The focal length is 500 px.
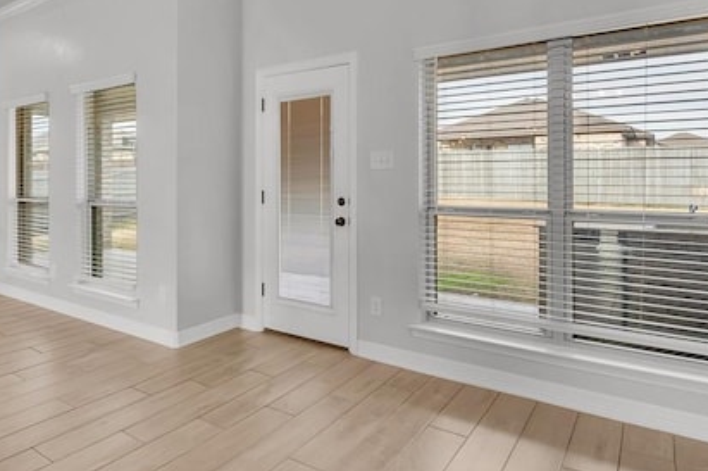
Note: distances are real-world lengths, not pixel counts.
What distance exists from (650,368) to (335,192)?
206 centimetres

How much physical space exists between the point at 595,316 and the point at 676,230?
0.57 meters

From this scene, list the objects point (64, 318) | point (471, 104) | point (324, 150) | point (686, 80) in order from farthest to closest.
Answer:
point (64, 318)
point (324, 150)
point (471, 104)
point (686, 80)

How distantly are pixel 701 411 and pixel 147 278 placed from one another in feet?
11.4

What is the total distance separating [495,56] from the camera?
2870 mm

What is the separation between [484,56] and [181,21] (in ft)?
7.01

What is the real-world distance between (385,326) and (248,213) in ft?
4.76

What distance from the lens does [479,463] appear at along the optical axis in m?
2.28

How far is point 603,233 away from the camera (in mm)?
2703

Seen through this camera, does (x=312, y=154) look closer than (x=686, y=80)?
No

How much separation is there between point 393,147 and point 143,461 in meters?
2.19

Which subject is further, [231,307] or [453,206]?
[231,307]

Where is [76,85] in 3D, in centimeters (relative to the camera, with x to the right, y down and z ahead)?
(-241, -130, 404)

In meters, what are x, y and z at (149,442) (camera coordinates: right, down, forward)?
(-0.96, 0.96, 2.34)

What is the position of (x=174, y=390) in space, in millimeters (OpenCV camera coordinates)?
(-1044, 887, 2883)

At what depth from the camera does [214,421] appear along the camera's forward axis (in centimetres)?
255

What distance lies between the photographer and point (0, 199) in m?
5.01

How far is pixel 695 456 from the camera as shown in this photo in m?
2.41

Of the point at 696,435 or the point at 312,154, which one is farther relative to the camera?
the point at 312,154

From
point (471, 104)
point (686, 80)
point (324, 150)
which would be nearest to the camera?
point (686, 80)

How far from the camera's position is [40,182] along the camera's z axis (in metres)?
4.66

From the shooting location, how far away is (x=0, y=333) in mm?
3794

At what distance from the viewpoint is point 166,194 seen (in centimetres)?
358
